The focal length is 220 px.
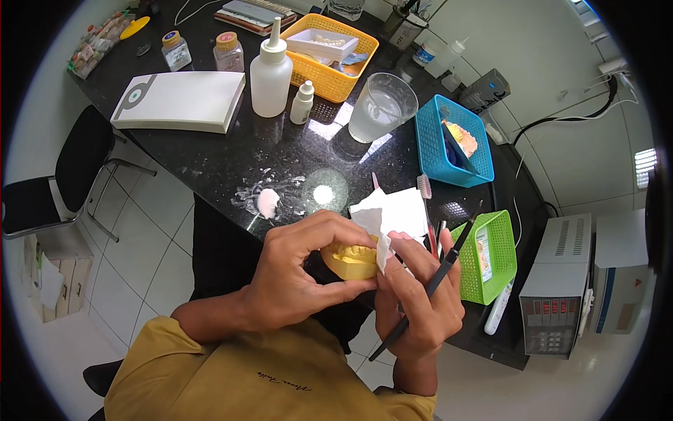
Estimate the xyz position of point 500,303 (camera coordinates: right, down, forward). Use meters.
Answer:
(0.389, 0.196, 0.364)

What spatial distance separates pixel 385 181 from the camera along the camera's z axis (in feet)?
0.971

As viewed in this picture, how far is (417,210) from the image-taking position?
11.40 inches

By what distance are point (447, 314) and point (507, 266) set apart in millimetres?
304

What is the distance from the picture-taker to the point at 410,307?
0.452 feet

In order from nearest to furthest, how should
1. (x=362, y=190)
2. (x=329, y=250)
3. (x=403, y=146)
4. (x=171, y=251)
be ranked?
(x=329, y=250) → (x=362, y=190) → (x=403, y=146) → (x=171, y=251)

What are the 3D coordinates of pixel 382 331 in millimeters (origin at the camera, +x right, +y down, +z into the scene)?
(43, 99, 170)

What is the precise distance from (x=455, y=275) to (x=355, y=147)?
0.208 metres

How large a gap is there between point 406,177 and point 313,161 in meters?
0.141

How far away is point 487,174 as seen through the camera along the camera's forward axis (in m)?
0.305

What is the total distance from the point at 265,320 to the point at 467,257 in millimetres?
288

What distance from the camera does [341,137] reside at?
28.7cm

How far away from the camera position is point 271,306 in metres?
0.161

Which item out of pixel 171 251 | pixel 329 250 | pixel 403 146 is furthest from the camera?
pixel 171 251

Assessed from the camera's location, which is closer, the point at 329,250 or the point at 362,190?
the point at 329,250

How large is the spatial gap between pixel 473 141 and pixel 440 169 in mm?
136

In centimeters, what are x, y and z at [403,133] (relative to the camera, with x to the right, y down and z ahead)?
(11.3, -13.9, 31.8)

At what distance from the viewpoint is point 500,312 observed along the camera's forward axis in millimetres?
361

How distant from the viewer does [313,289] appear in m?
0.170

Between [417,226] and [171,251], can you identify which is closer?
[417,226]

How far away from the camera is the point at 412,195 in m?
0.292

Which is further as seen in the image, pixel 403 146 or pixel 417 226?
pixel 403 146

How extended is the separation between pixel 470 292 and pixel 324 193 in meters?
0.525
